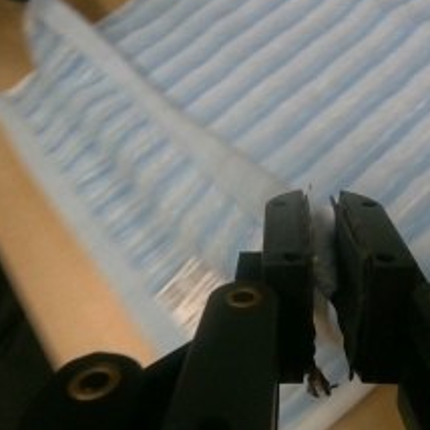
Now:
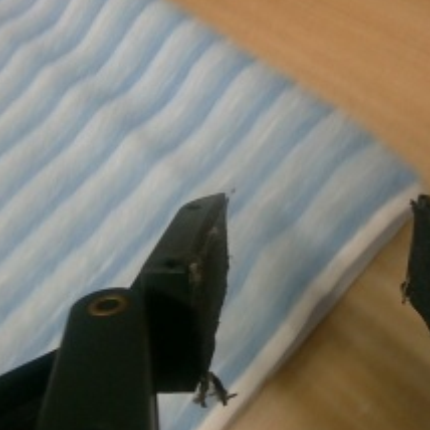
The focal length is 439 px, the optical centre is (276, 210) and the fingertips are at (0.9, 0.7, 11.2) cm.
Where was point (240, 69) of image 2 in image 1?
out of view
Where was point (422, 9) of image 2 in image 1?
out of view
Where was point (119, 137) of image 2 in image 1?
[411, 28]
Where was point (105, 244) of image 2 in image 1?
[417, 92]
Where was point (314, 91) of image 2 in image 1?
out of view
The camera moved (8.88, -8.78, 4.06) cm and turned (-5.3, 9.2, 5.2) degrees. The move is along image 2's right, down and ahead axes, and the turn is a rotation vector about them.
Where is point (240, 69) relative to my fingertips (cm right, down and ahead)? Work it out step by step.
Match in image 1: out of view, so can't triangulate
Depth by eye ≈ 18.8 cm
Right of the camera = (x − centre x) × depth ÷ focal length = (240 − 276) × 18.8 ÷ 439 = -1.5 cm
Down from the camera = (y − centre y) × depth ÷ focal length = (69 − 210) × 18.8 ÷ 439 = -6.0 cm
From the fingertips = (right, down, depth) − fingertips = (-1.5, -6.0, 18.8) − (0.9, 0.7, 11.2) = (-2.4, -6.7, 7.6) cm
Between the fingers? no
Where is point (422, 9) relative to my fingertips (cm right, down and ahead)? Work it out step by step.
Match in image 1: out of view, so can't triangulate
Depth by eye ≈ 19.0 cm
Right of the camera = (x − centre x) × depth ÷ focal length = (422 − 276) × 19.0 ÷ 439 = 6.3 cm
Down from the camera = (y − centre y) × depth ÷ focal length = (9 − 210) × 19.0 ÷ 439 = -8.7 cm
From the fingertips = (right, down, depth) − fingertips = (6.3, -8.7, 19.0) − (0.9, 0.7, 11.2) = (5.4, -9.4, 7.8) cm
Between the fingers? no
